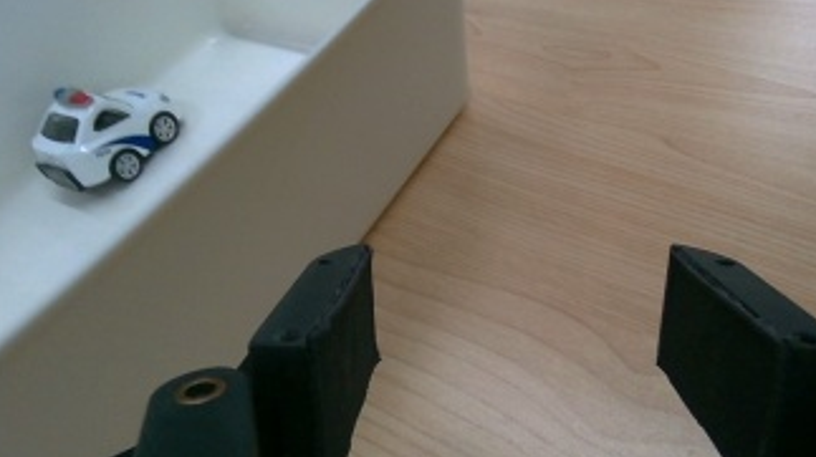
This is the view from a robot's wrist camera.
The depth of the bin @ (314, 140) is 17 centimetres.
From the image, the width of the car @ (102, 137) is estimated at 4 centimetres.
The vector from the car @ (102, 137) to the bin @ (314, 140) has a length of 15 centimetres.
